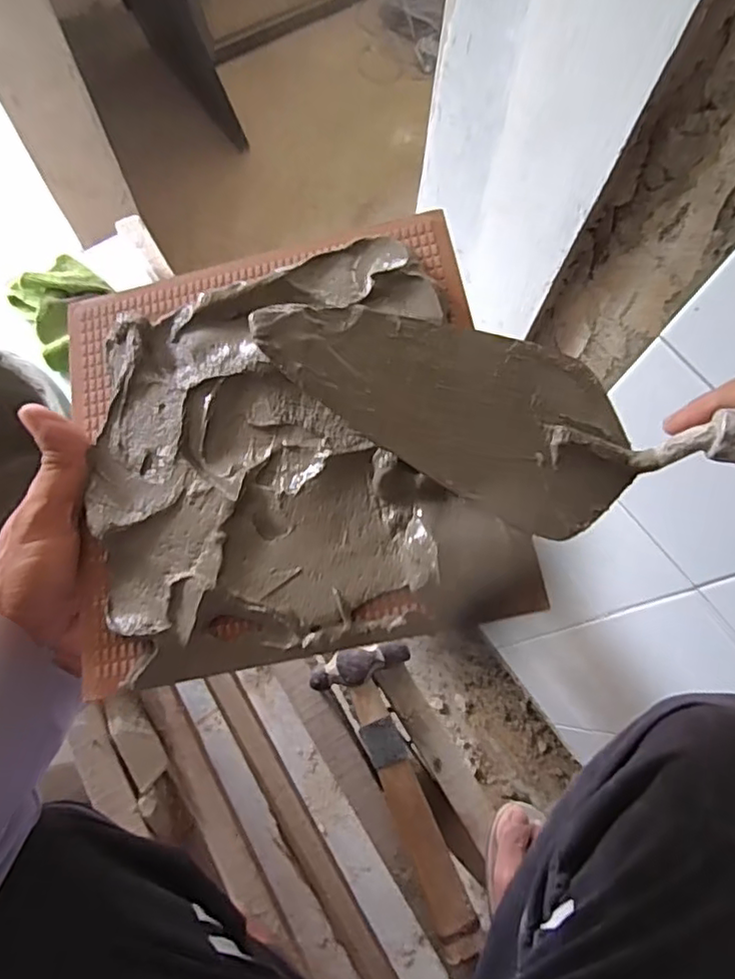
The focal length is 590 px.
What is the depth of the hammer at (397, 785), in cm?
57.8
